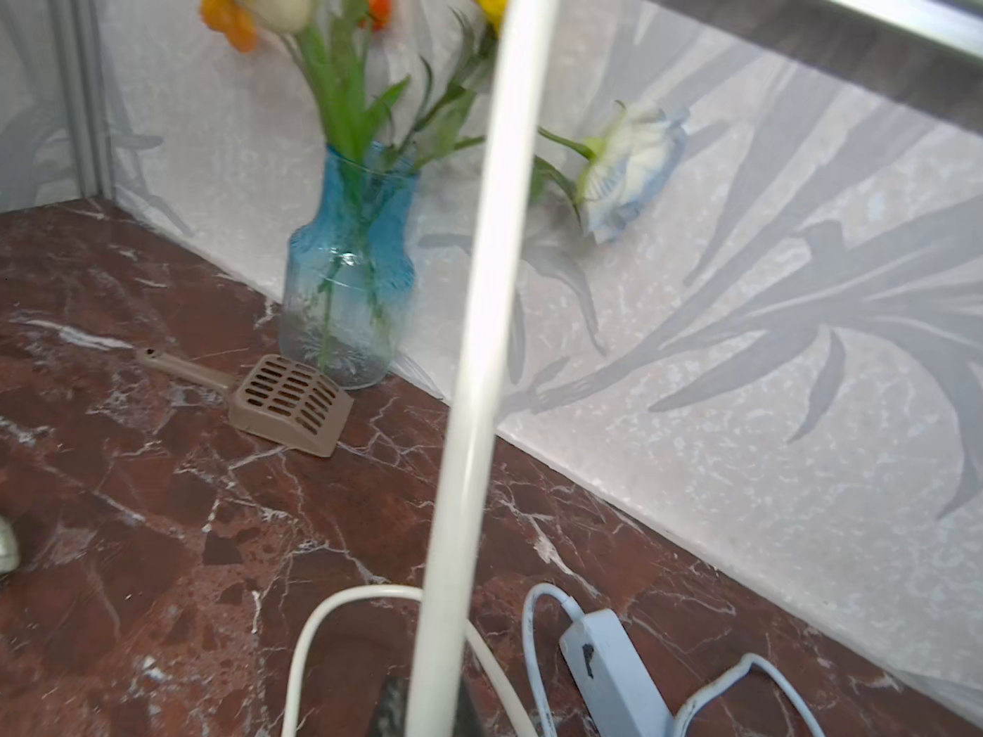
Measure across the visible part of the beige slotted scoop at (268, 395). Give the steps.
Physical size ~ 19.6 cm
Endpoints: (138, 349), (344, 422)
Apparent size = sqrt((344 - 138)**2 + (422 - 349)**2) = 219 px
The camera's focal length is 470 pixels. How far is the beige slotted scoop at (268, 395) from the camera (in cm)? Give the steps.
Distance from the camera = focal length * physical size / apparent size = 470 * 19.6 / 219 = 42.1 cm
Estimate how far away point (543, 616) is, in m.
0.37
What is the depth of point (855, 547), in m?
0.44
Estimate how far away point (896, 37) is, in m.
0.29
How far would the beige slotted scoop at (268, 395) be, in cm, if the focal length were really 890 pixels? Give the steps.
Distance from the camera = focal length * physical size / apparent size = 890 * 19.6 / 219 = 79.7 cm
